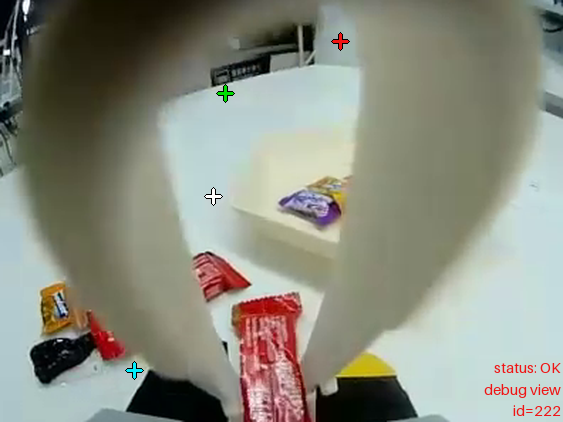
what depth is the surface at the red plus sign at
84.2 inches
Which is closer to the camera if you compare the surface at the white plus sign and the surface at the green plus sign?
the surface at the white plus sign
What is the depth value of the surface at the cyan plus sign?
5.2 inches
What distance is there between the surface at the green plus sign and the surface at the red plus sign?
76.6 inches
